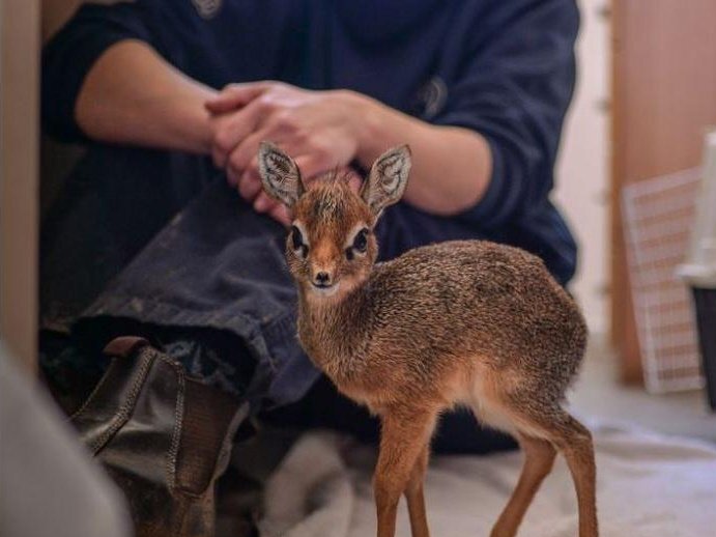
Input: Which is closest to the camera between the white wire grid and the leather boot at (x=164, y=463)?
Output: The leather boot
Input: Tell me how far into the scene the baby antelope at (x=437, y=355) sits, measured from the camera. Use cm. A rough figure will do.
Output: 110 cm
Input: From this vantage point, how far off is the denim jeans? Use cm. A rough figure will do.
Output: 123 cm
